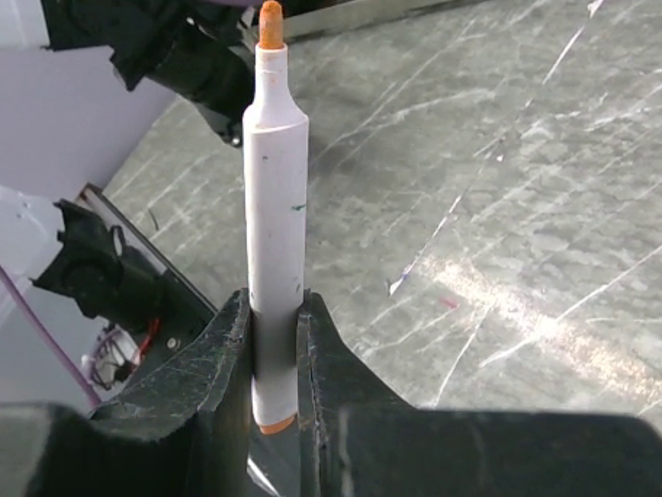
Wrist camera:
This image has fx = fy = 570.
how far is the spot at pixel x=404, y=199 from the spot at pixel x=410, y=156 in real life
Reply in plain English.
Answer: The distance of the spot at pixel x=410, y=156 from the spot at pixel x=404, y=199 is about 1.8 inches.
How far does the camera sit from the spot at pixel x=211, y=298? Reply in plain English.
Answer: The spot at pixel x=211, y=298 sits 23.2 inches from the camera.
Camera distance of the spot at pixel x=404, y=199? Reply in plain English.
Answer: The camera is separated from the spot at pixel x=404, y=199 by 20.2 inches.
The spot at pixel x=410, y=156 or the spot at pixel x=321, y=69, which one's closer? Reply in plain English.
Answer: Between the spot at pixel x=321, y=69 and the spot at pixel x=410, y=156, the lens is nearest to the spot at pixel x=410, y=156.
